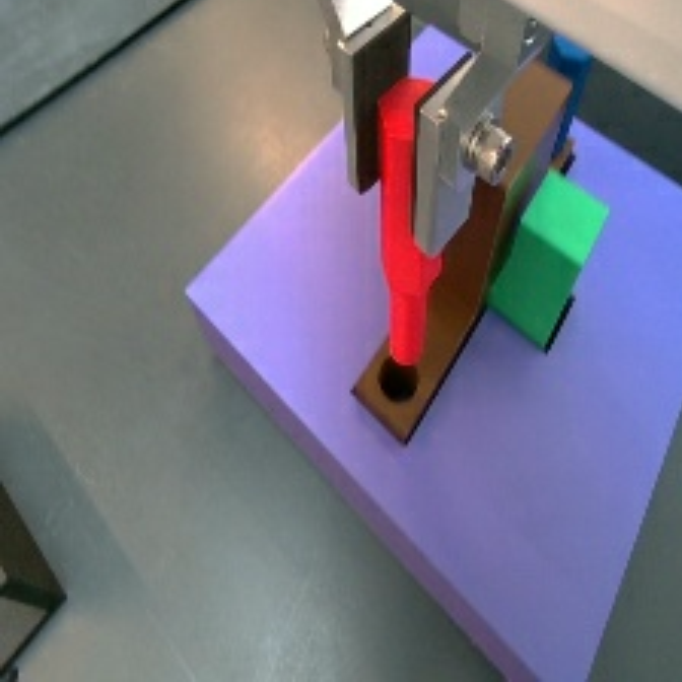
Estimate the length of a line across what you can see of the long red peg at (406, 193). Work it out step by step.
True size ≈ 10.3 cm
Edge pixels: (401, 83), (416, 363)
Apparent size = √((416 − 401)² + (363 − 83)²) = 280 px
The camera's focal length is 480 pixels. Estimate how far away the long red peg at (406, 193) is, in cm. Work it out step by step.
Distance from the camera = focal length × true size ÷ apparent size = 480 × 10.3 ÷ 280 = 17.7 cm
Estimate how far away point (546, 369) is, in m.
0.24
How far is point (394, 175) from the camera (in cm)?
14.6
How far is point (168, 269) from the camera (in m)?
0.32
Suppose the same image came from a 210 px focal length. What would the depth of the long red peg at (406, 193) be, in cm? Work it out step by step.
Distance from the camera = focal length × true size ÷ apparent size = 210 × 10.3 ÷ 280 = 7.7 cm
